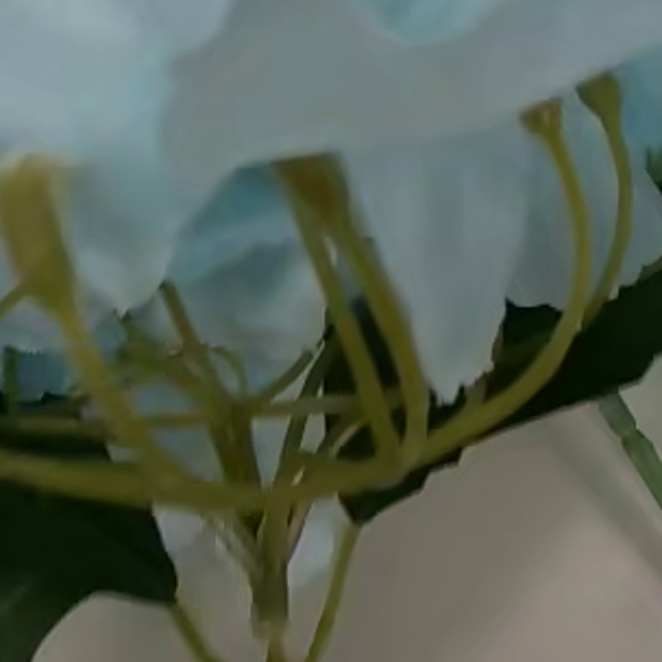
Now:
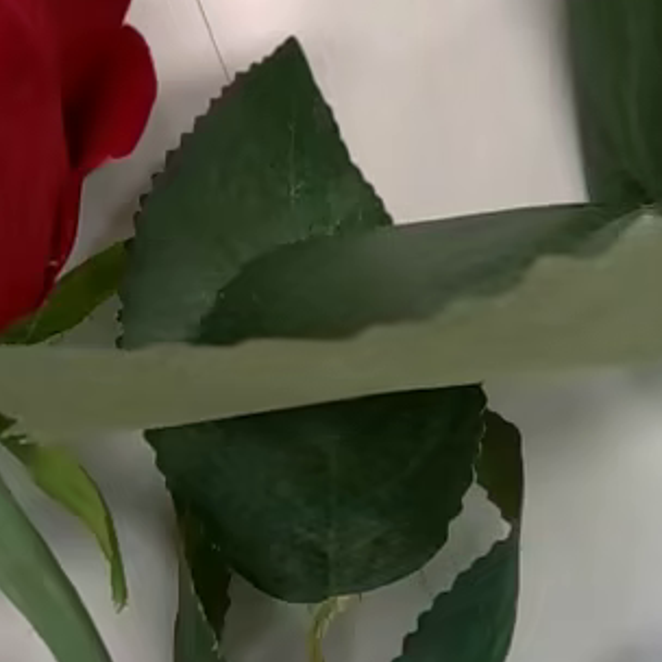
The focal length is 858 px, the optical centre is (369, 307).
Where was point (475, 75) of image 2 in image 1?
out of view
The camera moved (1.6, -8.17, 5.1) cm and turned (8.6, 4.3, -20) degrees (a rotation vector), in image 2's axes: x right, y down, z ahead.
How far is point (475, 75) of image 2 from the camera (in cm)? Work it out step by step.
Match in image 1: out of view, so can't triangulate
Depth by eye: about 13.6 cm
